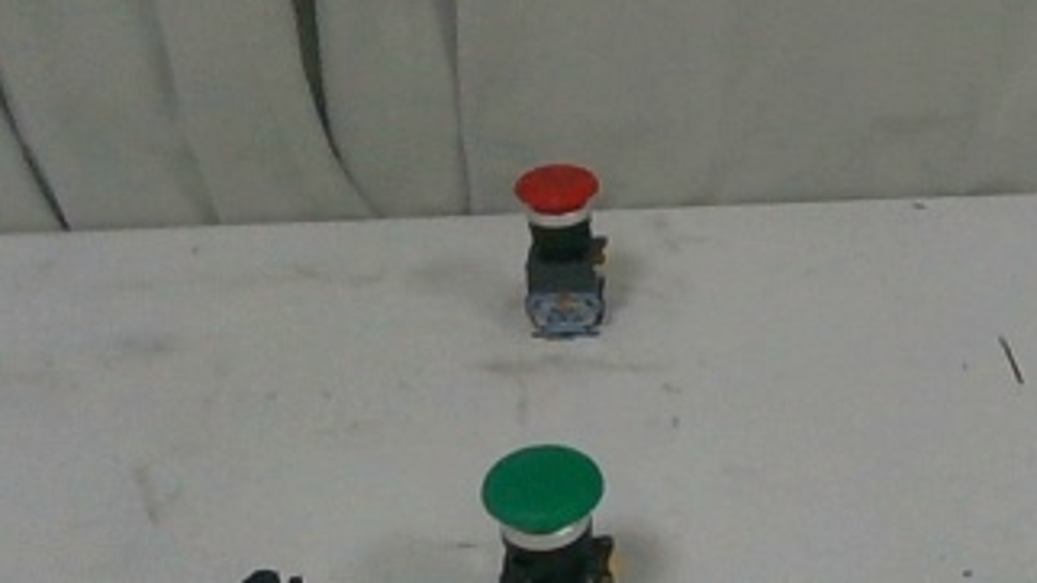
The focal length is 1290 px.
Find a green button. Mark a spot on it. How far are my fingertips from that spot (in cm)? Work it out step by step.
Where the fingertips would meet: pixel (766, 577), depth ~ 10.0 cm
Green button: pixel (545, 491), depth ~ 40.0 cm
Forward = object depth - fingertip depth = 40.0 - 10.0 = 30.0 cm
Right of the fingertips ~ -4.5 cm
Down from the fingertips ~ 4.0 cm
Distance = sqrt(forward**2 + right**2 + down**2) = sqrt(30.0**2 + (-4.5)**2 + 4.0**2) = 30.6 cm
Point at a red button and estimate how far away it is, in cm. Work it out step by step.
Position in the image: (552, 191)
Edge pixels: (516, 190), (597, 190)
Size in pixels = 597 - 516 = 81 px
True size ~ 3.7 cm
Distance from the camera = focal length * true size / size in pixels = 1290 * 3.7 / 81 = 58.9 cm
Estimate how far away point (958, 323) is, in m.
0.614
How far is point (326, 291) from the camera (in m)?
0.659
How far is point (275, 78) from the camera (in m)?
0.656
